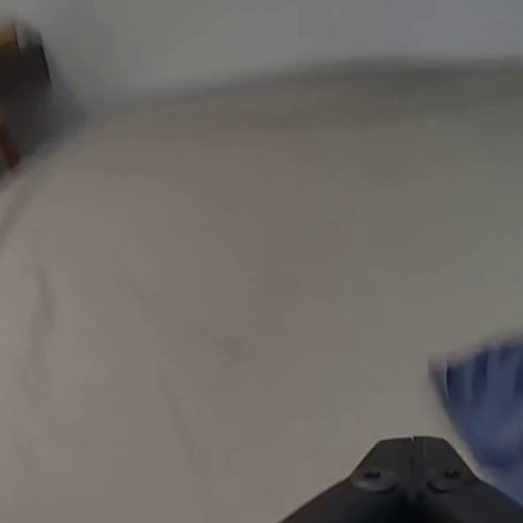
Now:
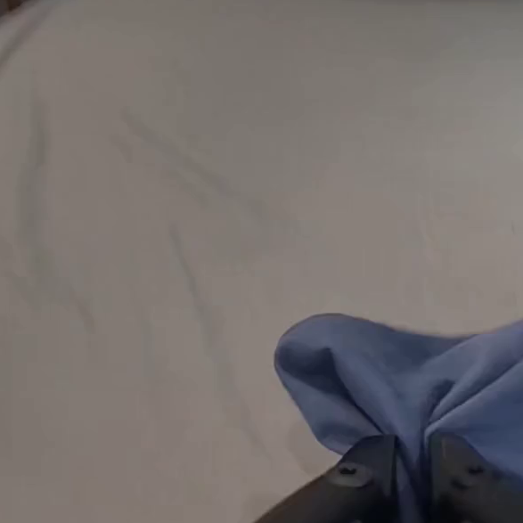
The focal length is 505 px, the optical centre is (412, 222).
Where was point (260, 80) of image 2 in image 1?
[237, 226]
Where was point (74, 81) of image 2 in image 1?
[74, 244]
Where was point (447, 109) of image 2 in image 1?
[405, 227]
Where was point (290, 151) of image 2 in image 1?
[265, 294]
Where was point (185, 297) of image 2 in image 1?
[183, 438]
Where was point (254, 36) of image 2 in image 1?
[230, 180]
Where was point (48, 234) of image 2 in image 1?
[66, 392]
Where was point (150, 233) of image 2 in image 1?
[150, 385]
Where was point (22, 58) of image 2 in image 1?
[26, 223]
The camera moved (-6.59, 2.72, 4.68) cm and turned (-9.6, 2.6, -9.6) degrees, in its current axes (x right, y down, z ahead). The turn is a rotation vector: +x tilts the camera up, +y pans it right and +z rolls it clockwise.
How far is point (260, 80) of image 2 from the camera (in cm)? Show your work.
In image 1: (237, 226)
Lens distortion: too large to triangulate
Depth ≈ 55.5 cm
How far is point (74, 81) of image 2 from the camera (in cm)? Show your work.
In image 1: (74, 244)
Lens distortion: too large to triangulate
Depth ≈ 52.7 cm
